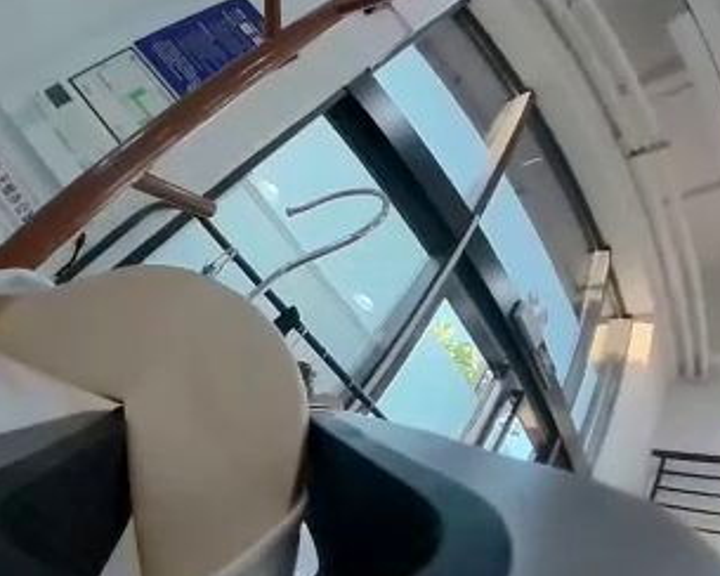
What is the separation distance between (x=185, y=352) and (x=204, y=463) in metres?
0.030

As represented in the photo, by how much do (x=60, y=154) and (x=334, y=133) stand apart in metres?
1.222

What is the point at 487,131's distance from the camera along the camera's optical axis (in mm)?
2675

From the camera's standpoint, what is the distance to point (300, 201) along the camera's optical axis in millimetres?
1430

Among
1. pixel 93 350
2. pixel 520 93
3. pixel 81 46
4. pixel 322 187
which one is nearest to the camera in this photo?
pixel 93 350

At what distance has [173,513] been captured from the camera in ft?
0.235

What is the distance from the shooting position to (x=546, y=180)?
124.84 inches

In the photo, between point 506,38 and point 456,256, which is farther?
point 506,38

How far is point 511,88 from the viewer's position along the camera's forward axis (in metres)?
2.875

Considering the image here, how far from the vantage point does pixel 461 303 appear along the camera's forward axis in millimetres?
1948

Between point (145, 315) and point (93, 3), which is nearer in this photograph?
point (145, 315)

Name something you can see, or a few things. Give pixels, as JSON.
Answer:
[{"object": "wire hook", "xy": [383, 208]}]

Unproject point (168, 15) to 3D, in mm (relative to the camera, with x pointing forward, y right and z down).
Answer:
(762, -507, -815)

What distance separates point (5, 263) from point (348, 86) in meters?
1.574

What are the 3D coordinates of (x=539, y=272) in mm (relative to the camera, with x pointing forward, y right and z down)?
(2879, 1396, -90)

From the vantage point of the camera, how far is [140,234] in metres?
0.702

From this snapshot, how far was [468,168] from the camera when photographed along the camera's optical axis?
235.7 cm

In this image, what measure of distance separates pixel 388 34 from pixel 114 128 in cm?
121.7
